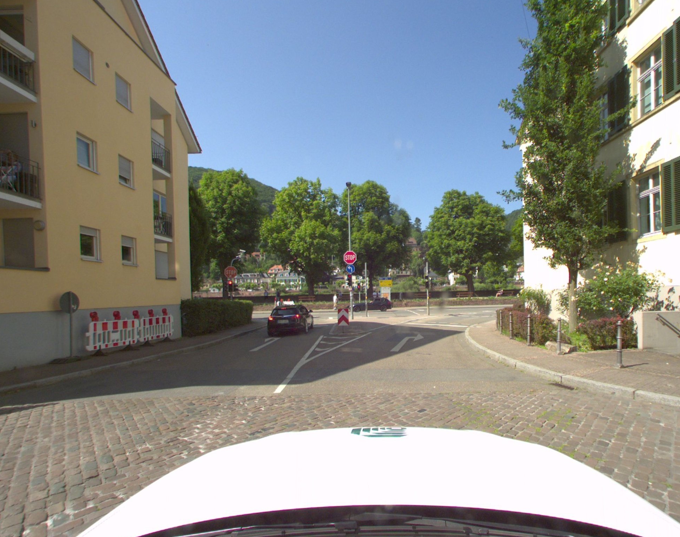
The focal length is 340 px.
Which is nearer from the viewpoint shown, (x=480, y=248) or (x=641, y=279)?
(x=641, y=279)

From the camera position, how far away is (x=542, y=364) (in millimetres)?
6560

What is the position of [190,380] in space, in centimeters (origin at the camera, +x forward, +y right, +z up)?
(718, -305, -230)

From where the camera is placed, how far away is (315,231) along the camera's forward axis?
4065cm

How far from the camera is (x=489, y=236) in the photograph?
4239 cm

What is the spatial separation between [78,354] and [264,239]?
31.2 metres

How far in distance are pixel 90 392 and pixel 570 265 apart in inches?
497

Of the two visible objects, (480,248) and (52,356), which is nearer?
(52,356)

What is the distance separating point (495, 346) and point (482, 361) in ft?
5.57

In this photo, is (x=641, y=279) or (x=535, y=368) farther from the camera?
(x=641, y=279)

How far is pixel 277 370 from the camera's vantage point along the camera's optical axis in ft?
25.6

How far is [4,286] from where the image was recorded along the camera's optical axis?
8.91 m

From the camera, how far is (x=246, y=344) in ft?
43.5

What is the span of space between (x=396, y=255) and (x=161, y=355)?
3352 centimetres

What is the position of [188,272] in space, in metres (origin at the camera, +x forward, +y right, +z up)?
(19.36, -8.05, -0.26)

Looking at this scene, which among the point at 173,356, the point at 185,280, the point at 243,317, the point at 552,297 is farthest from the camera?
the point at 243,317

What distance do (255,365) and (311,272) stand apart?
3682 centimetres

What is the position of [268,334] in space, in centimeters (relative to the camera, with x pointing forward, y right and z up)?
(1669, -338, -318)

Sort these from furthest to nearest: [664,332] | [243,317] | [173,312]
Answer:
1. [243,317]
2. [173,312]
3. [664,332]

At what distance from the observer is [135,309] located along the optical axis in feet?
43.3

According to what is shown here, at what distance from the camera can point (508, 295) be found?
4765 cm

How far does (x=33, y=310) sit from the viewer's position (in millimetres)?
9512

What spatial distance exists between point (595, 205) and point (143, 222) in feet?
50.9
